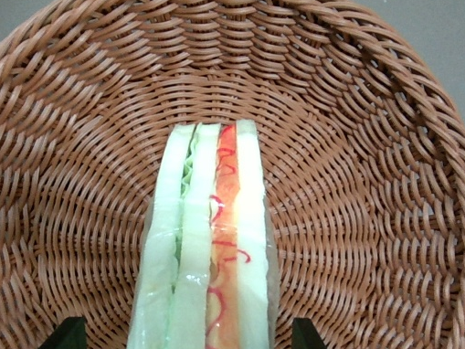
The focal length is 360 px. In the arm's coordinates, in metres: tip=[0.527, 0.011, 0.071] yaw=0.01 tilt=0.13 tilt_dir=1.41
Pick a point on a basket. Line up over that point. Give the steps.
Basket: at (33, 169)
Where the gripper would land: (191, 323)
Error right in the image ≈ -0.098 m
Error up in the image ≈ 0.076 m
Image right, in the arm's axes = (cos(yaw), sin(yaw)) = (cos(0.01), sin(0.01)) = (1.000, 0.010)
Image up, in the arm's axes = (-sin(yaw), cos(yaw)) = (-0.010, 1.000)
Move = error right × image right + error up × image up = -0.098 × (1.000, 0.010) + 0.076 × (-0.010, 1.000) = (-0.099, 0.075) m
Goal = tip + move = (0.527, 0.011) + (-0.099, 0.075) = (0.428, 0.086) m
Distance to move = √((-0.099)² + 0.075²) = 0.124 m
Already lined up (within 0.02 m)? 0.124 ≥ 0.02, so no
